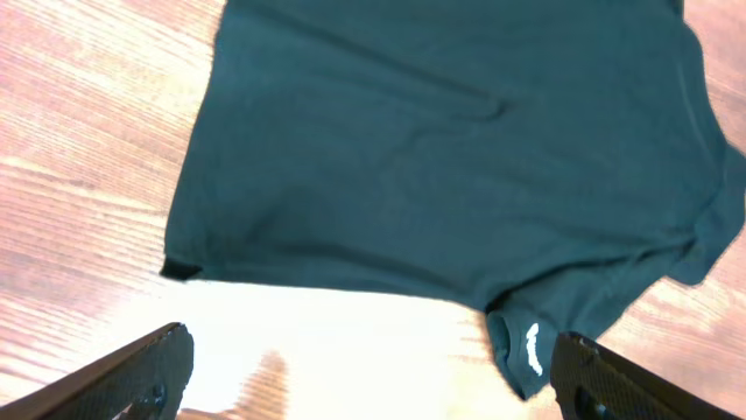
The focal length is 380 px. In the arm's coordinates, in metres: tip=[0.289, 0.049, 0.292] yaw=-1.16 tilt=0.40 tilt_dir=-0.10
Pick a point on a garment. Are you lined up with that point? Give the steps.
Garment: pixel (464, 152)
Going straight down, the gripper lands at: (313, 212)
Offset right in the image ≈ 0.163 m
Offset up in the image ≈ 0.064 m
Image right, in the arm's axes = (cos(yaw), sin(yaw)) = (cos(-1.16), sin(-1.16)) = (0.399, -0.917)
Image up, in the arm's axes = (-sin(yaw), cos(yaw)) = (0.917, 0.399)
Move = offset right × image right + offset up × image up = 0.163 × (0.399, -0.917) + 0.064 × (0.917, 0.399) = (0.124, -0.124) m
Goal = tip + move = (0.289, 0.049) + (0.124, -0.124) = (0.413, -0.075) m
Length of the move = √(0.124² + (-0.124)²) = 0.175 m
Lined up (within 0.02 m)? 0.175 ≥ 0.02, so no
